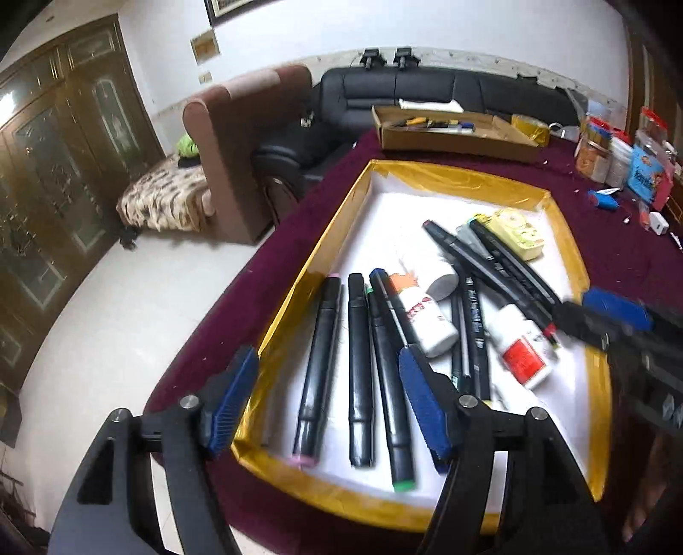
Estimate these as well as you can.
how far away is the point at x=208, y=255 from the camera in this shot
61 in

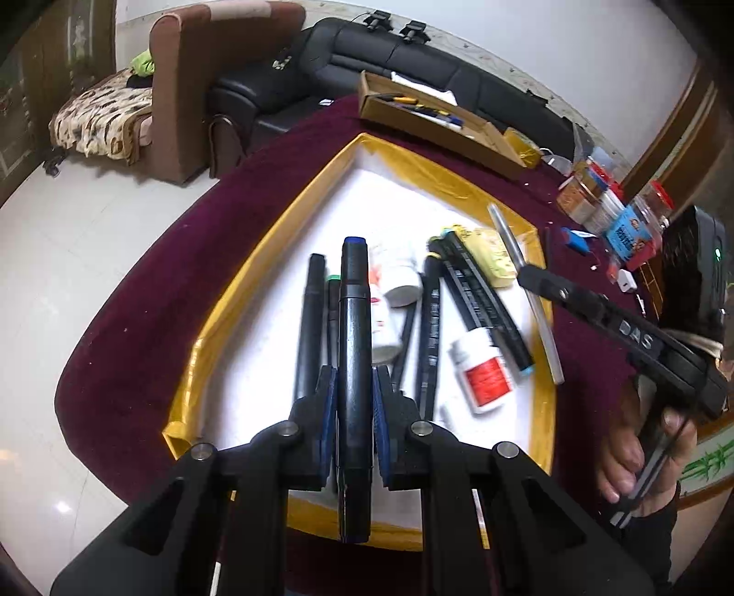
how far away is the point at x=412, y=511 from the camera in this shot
5 in

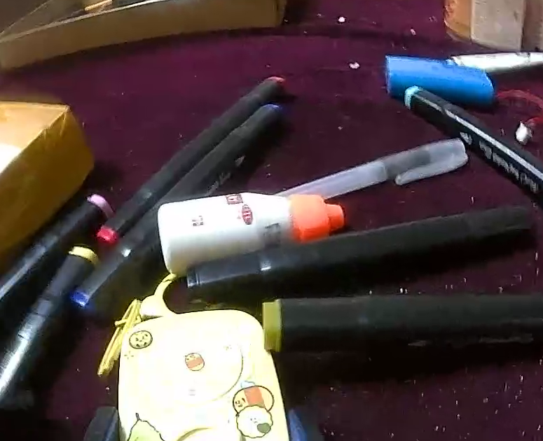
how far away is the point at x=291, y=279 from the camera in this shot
6 in

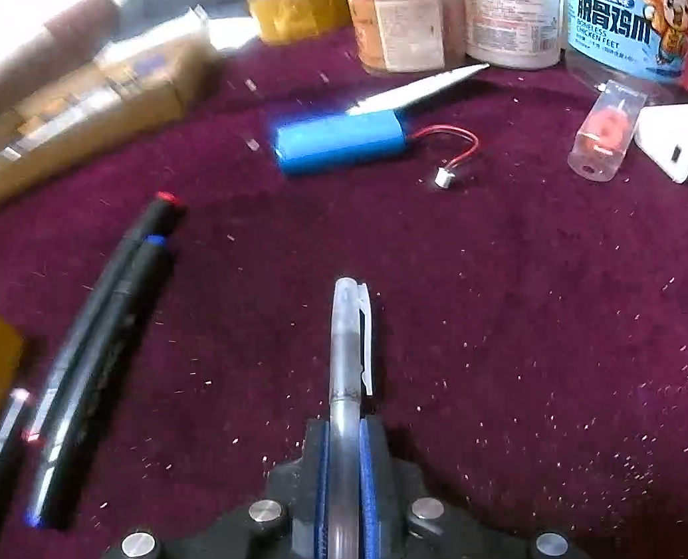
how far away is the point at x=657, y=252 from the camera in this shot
6 in

